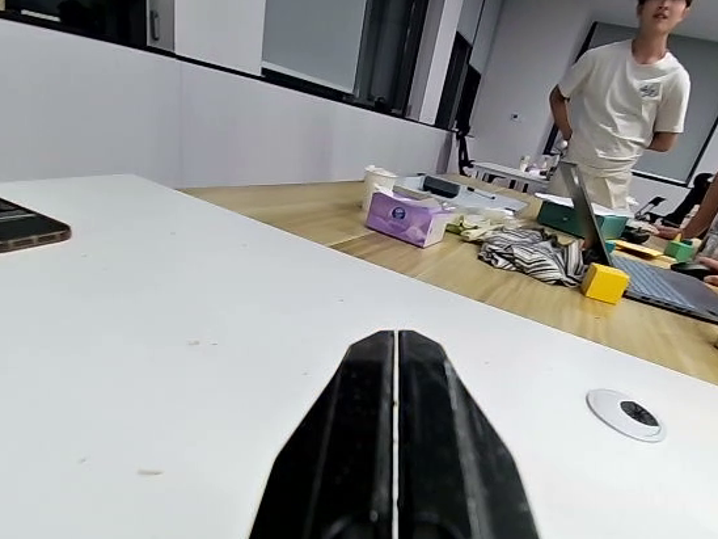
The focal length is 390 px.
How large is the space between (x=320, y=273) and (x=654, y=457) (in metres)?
0.326

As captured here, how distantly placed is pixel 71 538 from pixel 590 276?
620mm

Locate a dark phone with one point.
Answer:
[1,223]

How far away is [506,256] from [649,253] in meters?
0.579

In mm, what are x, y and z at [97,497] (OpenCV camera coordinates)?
(-112, 98, 171)

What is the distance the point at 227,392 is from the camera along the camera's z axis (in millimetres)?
243

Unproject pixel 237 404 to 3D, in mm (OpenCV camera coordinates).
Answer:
(-72, 80, 235)

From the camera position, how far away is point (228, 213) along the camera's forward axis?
55.4cm

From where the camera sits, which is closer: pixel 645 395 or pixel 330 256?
pixel 645 395

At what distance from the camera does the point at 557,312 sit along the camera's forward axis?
0.480 m

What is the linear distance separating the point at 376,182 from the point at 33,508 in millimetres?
669

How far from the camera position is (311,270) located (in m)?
0.434

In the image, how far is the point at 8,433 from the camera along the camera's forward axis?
19.4 centimetres

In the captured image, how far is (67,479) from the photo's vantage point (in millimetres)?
176

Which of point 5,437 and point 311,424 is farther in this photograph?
point 5,437

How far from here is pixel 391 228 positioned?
2.127ft

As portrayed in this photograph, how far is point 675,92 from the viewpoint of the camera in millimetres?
1346
